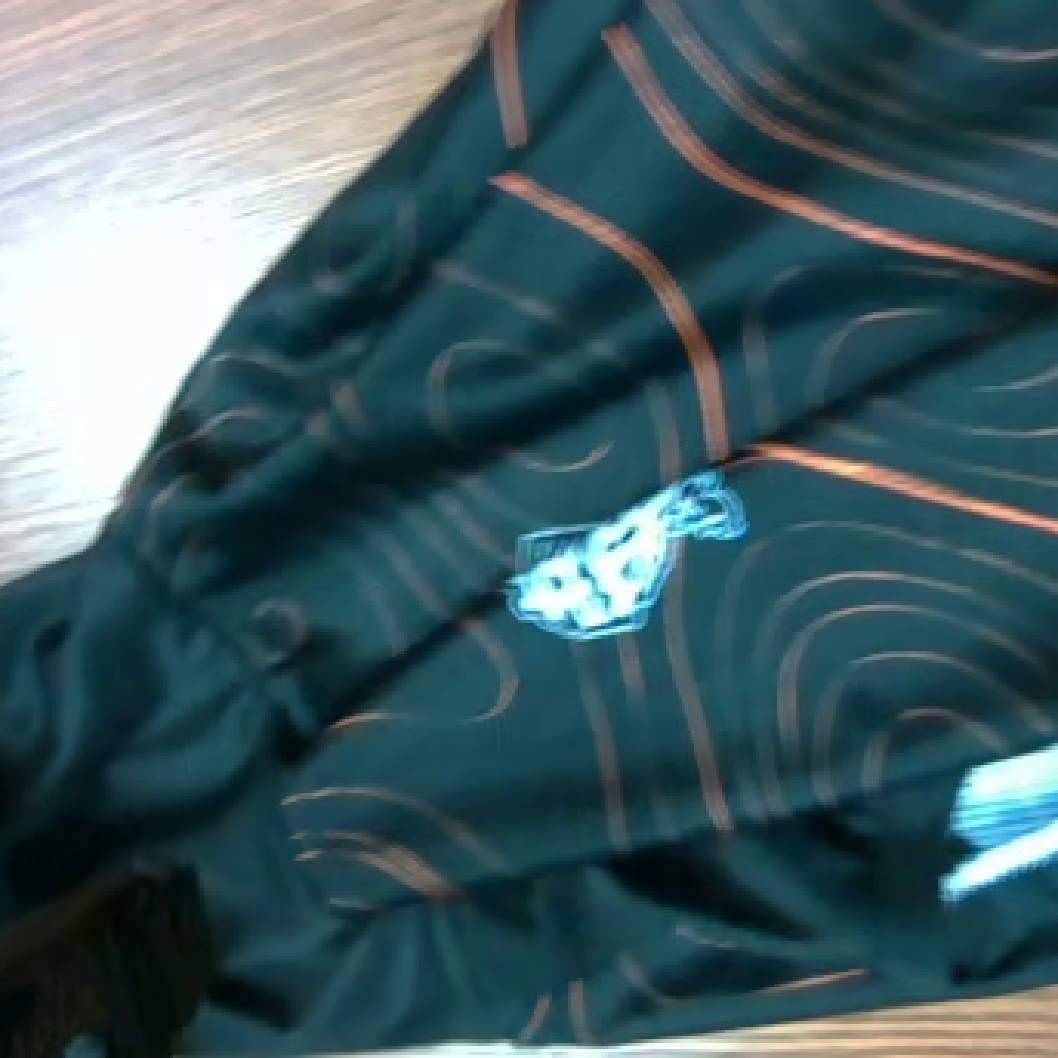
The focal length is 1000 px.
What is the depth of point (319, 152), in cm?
24.6
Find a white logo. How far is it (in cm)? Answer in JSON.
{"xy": [584, 590], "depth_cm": 23.7}
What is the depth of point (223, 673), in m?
0.260
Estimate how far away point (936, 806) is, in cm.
22.2
